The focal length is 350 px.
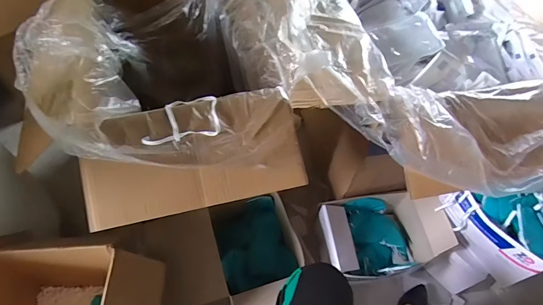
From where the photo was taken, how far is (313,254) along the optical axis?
1.107 meters

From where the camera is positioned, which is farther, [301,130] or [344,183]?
[301,130]

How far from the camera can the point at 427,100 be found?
2.113 feet

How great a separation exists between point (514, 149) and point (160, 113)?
27.39 inches

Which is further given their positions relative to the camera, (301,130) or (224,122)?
(301,130)

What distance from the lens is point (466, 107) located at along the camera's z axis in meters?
0.688

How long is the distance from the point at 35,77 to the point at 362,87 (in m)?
0.669

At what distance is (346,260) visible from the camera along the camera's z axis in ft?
2.984

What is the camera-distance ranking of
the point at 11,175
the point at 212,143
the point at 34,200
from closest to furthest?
the point at 212,143 < the point at 11,175 < the point at 34,200

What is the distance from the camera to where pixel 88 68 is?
688mm

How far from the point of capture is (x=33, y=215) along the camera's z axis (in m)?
0.871

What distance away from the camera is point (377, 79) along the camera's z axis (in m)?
0.686

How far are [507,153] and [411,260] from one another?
1.552 feet

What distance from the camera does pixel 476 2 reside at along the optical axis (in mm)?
904

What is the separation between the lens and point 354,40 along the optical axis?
0.756 metres

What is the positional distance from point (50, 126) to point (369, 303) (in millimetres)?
913

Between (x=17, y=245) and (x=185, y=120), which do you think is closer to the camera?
(x=185, y=120)

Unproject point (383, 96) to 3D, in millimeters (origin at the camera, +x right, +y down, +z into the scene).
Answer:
(215, -108, 664)

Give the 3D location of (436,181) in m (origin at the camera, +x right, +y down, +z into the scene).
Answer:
(0.312, 0.055, 0.653)

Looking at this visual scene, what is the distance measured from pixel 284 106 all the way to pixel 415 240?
63.5cm

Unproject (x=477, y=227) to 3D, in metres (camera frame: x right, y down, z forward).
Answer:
(0.495, 0.181, 0.834)

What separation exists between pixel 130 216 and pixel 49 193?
1.653ft

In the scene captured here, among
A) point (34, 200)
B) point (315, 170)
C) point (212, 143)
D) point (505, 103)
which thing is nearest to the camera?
point (212, 143)
